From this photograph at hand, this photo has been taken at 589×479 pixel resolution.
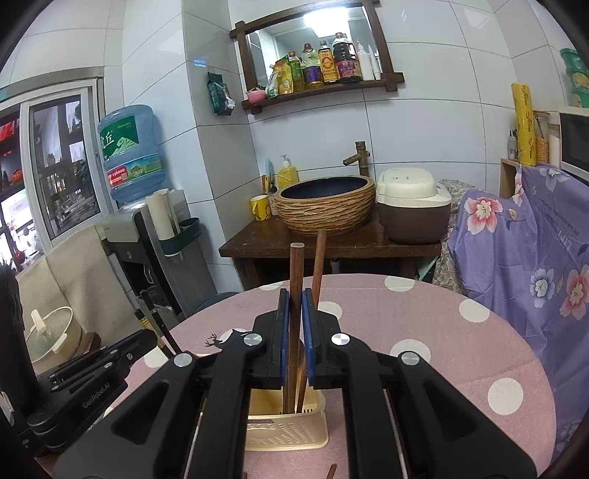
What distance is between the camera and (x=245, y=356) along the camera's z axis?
0.07 m

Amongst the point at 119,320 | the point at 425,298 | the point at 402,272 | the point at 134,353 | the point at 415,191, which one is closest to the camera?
the point at 134,353

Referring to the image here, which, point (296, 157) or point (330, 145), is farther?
point (296, 157)

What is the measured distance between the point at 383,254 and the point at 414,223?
141 mm

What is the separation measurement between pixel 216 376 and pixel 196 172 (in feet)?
2.95

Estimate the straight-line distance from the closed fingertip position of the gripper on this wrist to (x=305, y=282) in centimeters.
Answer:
42.6

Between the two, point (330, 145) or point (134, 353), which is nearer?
point (134, 353)

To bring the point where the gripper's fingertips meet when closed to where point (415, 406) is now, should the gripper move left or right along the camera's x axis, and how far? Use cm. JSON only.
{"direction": "right", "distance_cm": 3.1}

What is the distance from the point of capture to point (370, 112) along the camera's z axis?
870 millimetres

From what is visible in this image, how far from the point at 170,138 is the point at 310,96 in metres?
0.66

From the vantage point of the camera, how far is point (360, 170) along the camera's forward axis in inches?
36.86

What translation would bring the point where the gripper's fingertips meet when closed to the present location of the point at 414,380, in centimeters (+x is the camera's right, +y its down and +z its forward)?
(3.4, 0.6, -7.9)

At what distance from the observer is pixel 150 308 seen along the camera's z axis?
179 millimetres

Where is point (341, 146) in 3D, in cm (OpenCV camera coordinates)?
(21.5, -42.9, 98.4)

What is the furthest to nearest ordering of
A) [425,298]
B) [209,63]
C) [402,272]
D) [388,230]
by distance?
[209,63] > [402,272] > [388,230] > [425,298]

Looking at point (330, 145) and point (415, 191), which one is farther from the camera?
point (330, 145)

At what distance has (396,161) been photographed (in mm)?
934

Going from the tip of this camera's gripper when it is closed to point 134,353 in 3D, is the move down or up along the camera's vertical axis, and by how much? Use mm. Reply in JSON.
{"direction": "down", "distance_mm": 52}

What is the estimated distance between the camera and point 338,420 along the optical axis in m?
0.23

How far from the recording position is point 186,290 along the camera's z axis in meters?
0.89

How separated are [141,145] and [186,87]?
28.3 centimetres

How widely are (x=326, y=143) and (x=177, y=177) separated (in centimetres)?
69.2

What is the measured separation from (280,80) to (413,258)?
0.91 meters

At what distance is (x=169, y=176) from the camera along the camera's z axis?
867 mm

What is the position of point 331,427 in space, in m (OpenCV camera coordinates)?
(0.048, 0.253, 0.221)

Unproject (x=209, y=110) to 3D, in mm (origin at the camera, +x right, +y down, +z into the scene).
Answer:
(-354, -528, 786)

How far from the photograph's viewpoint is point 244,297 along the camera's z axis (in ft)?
1.76
